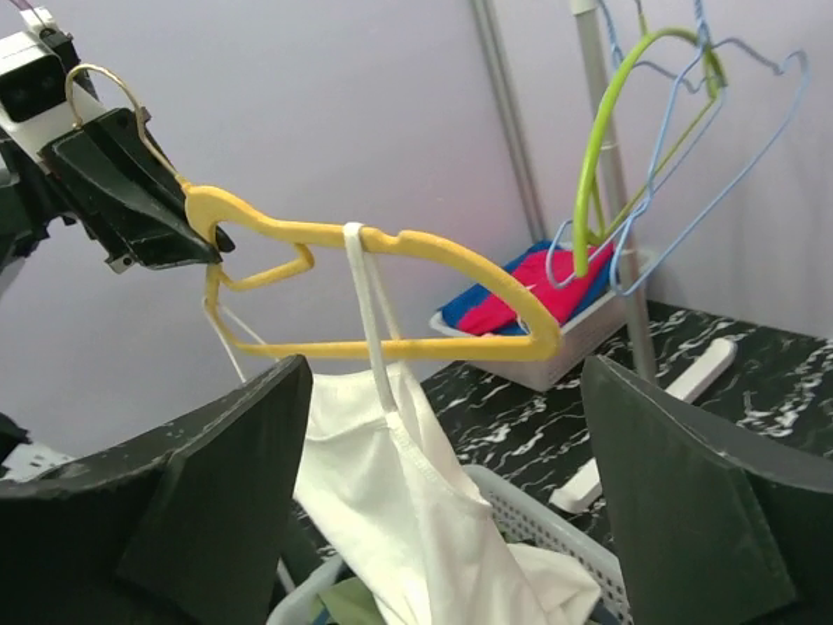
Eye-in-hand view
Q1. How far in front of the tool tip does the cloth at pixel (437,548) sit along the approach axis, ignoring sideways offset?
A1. 0.3in

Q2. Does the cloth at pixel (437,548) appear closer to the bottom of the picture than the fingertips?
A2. yes

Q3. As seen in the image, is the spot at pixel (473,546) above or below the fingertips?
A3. below

